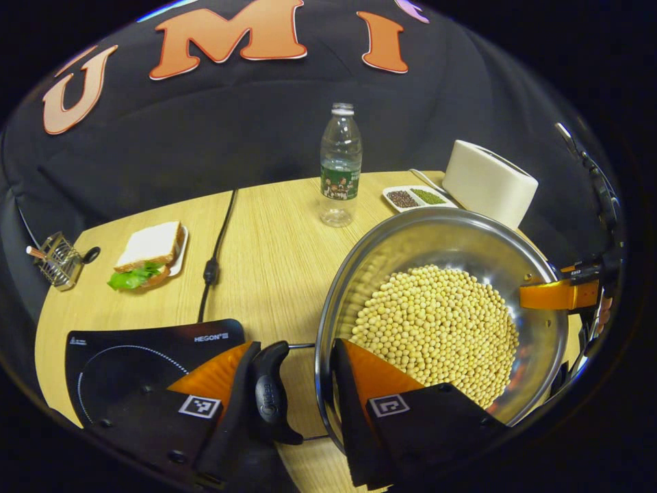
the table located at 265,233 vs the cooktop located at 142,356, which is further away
The table
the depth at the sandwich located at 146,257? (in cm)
23.3 centimetres
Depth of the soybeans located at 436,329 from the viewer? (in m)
0.176 metres
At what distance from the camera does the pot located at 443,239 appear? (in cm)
21.4 centimetres
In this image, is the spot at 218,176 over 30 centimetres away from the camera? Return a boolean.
True
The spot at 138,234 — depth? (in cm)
27.7 centimetres
